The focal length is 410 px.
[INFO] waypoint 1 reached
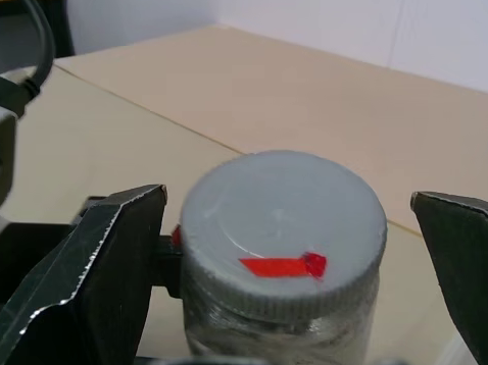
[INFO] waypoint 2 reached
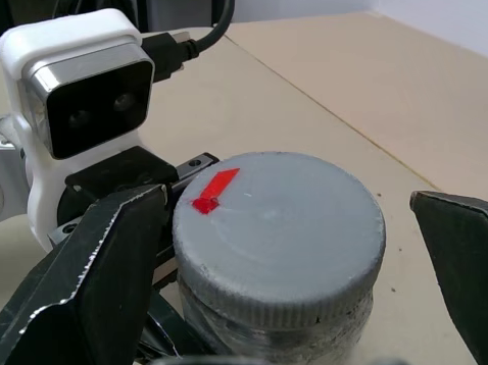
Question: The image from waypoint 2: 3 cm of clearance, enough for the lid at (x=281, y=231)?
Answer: No

